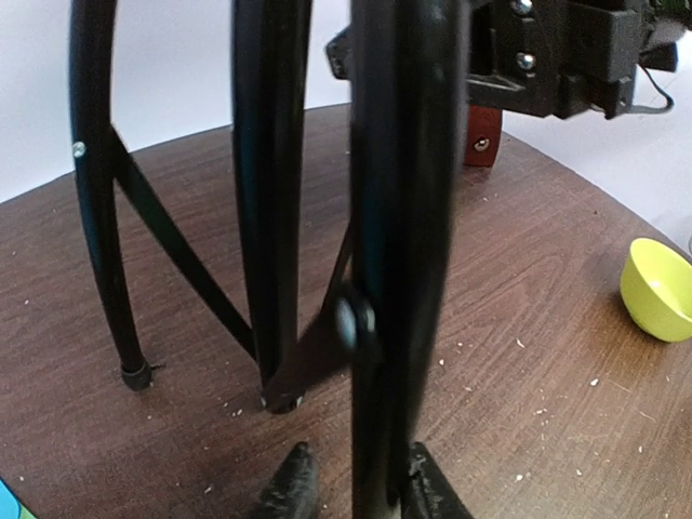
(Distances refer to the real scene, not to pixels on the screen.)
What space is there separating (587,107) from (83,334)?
1.037 feet

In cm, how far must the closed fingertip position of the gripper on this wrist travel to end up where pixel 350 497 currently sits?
9.4

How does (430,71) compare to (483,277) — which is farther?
(483,277)

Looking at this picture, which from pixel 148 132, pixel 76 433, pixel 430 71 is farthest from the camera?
pixel 148 132

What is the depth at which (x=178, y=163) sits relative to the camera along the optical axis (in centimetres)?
37.7

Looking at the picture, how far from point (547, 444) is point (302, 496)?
190mm

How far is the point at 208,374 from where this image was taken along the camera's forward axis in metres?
0.202

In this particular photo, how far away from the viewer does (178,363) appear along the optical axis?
0.204 meters

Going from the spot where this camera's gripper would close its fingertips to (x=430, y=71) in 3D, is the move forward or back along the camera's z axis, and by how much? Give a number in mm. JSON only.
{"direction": "back", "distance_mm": 55}

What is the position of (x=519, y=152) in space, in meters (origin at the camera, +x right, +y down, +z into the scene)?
(0.258, -0.185, 0.514)

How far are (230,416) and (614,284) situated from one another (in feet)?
1.193

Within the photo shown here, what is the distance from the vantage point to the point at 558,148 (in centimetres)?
56.1

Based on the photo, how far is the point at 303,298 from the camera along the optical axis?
0.838 feet

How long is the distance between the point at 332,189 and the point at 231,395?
231 millimetres

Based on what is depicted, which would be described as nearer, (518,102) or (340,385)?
(518,102)

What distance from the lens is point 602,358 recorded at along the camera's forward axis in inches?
9.49

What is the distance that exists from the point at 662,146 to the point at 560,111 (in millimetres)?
515

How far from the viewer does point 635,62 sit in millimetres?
90

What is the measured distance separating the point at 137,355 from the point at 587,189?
57.7 cm

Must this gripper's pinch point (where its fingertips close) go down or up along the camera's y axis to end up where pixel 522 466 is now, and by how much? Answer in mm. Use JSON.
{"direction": "down", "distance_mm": 63}

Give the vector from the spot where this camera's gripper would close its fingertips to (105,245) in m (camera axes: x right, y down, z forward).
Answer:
(-0.090, -0.062, 0.016)

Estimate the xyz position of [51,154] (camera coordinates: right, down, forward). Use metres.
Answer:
(-0.386, -0.148, 0.335)

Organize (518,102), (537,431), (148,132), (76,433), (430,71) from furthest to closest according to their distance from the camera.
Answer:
(148,132), (537,431), (76,433), (518,102), (430,71)

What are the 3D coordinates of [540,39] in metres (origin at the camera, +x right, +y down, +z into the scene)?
(0.064, -0.080, 0.097)

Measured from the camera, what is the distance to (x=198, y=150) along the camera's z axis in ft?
1.318

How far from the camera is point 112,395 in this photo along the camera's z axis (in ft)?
0.589

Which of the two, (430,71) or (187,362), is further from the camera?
(187,362)
